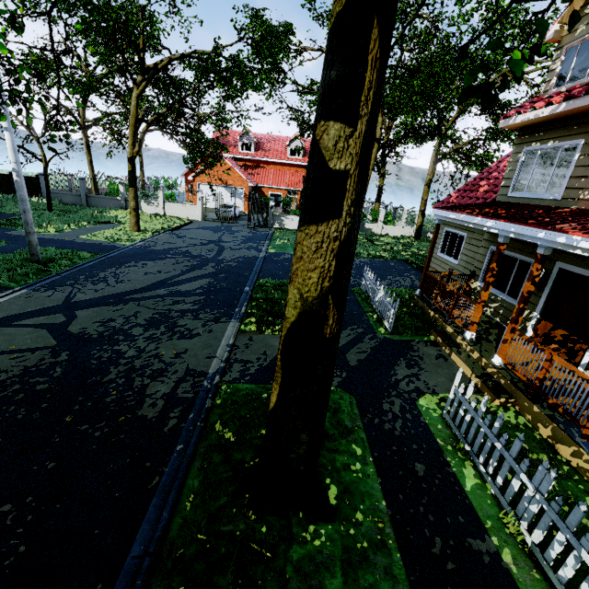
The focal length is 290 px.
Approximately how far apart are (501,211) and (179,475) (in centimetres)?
935

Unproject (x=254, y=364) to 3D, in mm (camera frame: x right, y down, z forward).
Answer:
(-922, 1621, 6781)

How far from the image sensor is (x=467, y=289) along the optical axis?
35.9ft

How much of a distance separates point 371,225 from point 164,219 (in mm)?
17856

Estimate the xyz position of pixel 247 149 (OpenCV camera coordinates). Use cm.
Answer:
(-702, -2147, 4362)

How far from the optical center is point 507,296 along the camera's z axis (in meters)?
9.09

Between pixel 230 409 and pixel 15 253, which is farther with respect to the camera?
pixel 15 253

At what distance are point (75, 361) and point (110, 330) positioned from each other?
4.47ft

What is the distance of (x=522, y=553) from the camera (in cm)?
357

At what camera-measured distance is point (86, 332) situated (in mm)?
7359

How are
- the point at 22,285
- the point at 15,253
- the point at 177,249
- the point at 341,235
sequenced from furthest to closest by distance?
the point at 177,249 > the point at 15,253 > the point at 22,285 > the point at 341,235

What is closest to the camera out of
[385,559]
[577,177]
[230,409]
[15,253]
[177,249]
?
[385,559]

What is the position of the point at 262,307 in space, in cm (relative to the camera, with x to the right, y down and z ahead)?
(-106, 45, 986)

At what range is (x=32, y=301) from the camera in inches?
340

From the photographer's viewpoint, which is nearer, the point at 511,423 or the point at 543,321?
the point at 511,423

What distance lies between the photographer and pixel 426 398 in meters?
6.12

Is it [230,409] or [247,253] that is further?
[247,253]

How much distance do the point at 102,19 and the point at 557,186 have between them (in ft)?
59.4

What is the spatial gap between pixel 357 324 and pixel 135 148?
16.6m

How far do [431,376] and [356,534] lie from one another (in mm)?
4141

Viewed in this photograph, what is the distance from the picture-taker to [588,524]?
12.9 feet

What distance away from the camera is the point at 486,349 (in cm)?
743

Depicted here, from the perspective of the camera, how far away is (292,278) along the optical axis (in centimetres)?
336
